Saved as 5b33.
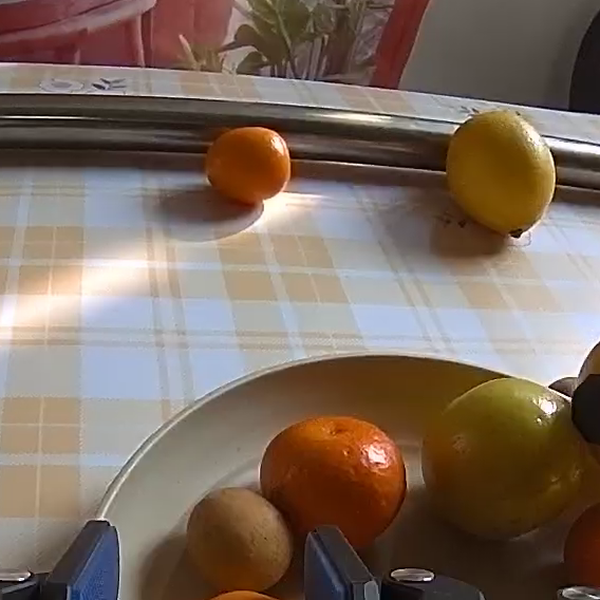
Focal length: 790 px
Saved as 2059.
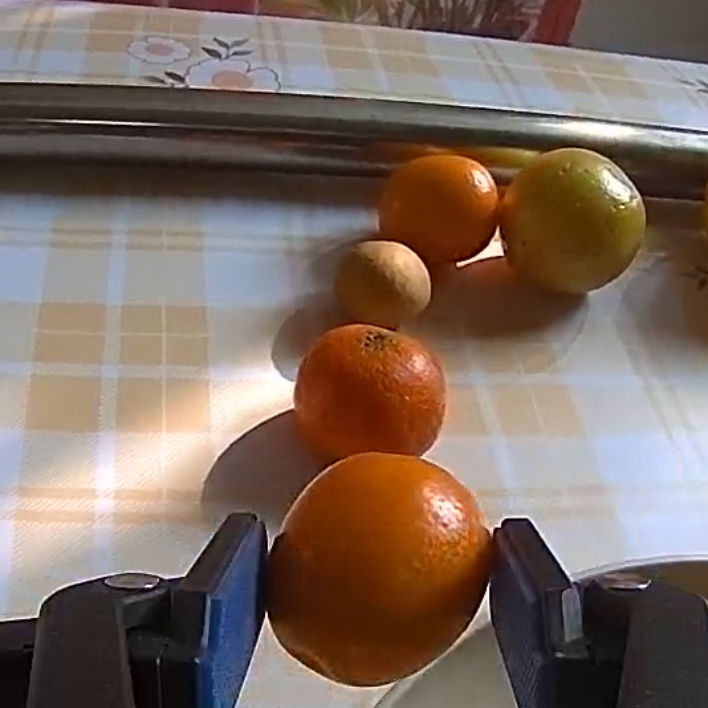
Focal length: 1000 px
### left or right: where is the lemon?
right

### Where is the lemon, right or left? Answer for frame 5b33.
right

